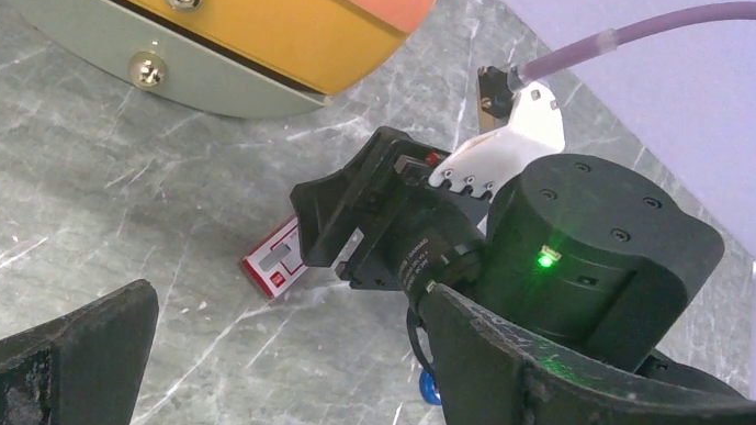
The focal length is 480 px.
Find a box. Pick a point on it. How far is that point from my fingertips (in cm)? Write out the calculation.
Where the fingertips would meet: at (288, 291), depth ≈ 14.9 cm
Box: at (274, 264), depth ≈ 35.7 cm
Forward = object depth - fingertip depth = 35.7 - 14.9 = 20.8 cm
Right of the fingertips ≈ -1.9 cm
Down from the fingertips ≈ 0.4 cm
Distance = sqrt(forward^2 + right^2 + down^2) = sqrt(20.8^2 + (-1.9)^2 + 0.4^2) = 20.9 cm
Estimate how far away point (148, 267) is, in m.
0.33
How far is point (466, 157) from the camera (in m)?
0.25
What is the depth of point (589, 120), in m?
0.62
